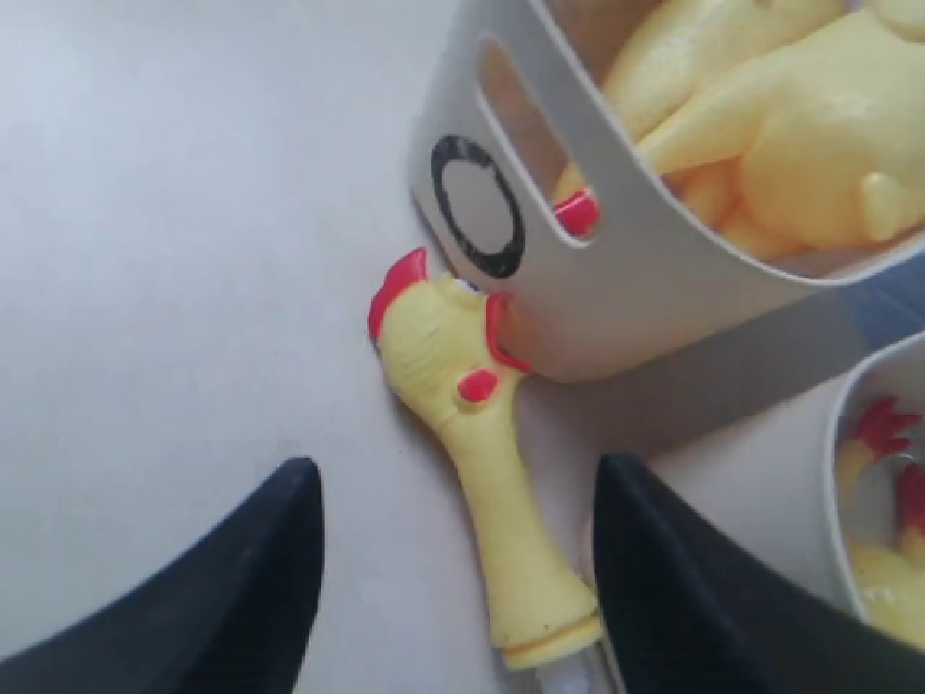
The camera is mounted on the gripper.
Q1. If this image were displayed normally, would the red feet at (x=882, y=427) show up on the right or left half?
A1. right

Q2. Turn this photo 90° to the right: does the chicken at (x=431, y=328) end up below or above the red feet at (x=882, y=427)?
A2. above

